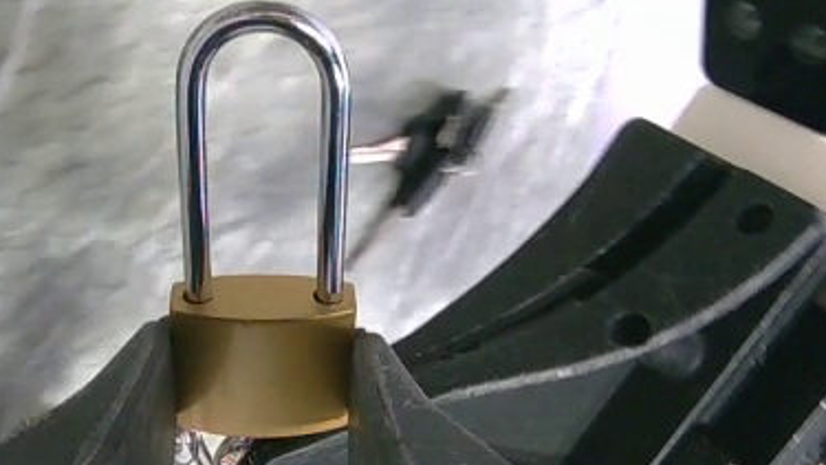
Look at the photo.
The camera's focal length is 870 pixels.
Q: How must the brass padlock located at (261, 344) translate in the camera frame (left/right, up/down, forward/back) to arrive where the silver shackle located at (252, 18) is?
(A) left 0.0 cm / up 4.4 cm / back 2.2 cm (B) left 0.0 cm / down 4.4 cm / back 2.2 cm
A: A
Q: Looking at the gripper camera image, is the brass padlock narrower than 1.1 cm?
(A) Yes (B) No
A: B
